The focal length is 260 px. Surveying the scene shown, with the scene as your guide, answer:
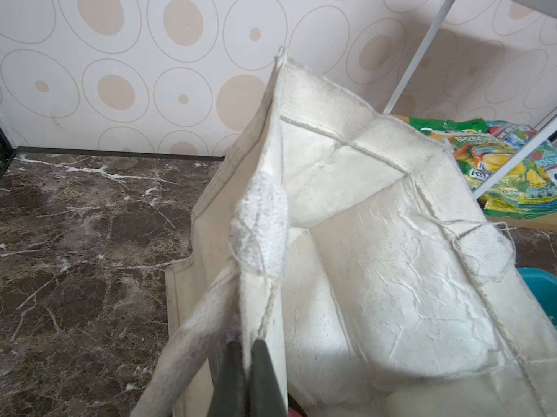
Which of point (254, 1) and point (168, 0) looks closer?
point (168, 0)

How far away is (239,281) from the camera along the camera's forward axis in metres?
0.087

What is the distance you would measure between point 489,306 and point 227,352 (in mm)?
227

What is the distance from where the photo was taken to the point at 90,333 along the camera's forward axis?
0.887 feet

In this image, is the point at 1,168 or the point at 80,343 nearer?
the point at 80,343

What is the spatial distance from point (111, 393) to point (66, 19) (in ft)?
1.489

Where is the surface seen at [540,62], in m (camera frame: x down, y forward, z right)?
(-0.276, 0.595, 0.519)

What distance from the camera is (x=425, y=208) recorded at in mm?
224

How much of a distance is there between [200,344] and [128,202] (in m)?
0.383

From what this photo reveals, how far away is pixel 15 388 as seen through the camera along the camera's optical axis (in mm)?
223

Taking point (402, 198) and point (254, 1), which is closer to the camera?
point (402, 198)

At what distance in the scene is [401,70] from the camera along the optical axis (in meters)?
0.529

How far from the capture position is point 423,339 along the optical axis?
0.246 m

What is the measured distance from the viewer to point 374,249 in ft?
0.862

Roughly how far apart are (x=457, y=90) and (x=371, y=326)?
550 millimetres

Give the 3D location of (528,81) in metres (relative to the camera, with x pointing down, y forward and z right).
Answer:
(-0.253, 0.624, 0.523)

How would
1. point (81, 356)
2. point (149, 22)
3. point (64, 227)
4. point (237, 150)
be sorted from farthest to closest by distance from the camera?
1. point (149, 22)
2. point (64, 227)
3. point (81, 356)
4. point (237, 150)

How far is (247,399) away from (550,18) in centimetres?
75.8

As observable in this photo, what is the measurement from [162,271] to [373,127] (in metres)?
0.306

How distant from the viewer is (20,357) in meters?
0.237

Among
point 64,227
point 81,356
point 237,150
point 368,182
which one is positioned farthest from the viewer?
point 64,227

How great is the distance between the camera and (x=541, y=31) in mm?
543

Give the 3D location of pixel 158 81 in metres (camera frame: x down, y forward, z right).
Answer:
(-0.203, 0.417, -0.207)
